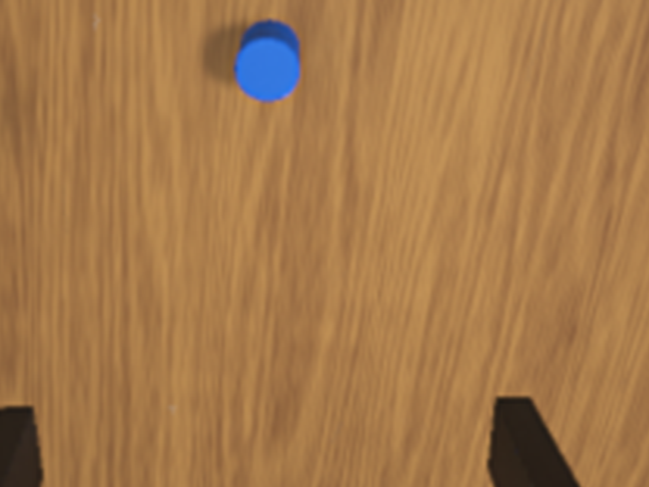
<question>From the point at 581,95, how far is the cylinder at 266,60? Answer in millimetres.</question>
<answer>156</answer>
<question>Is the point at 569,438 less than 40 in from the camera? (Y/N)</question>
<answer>Y.</answer>
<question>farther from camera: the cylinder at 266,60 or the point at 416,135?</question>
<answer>point at 416,135</answer>
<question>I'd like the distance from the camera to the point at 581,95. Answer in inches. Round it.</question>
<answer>17</answer>
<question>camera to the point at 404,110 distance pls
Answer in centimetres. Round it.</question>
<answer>43</answer>
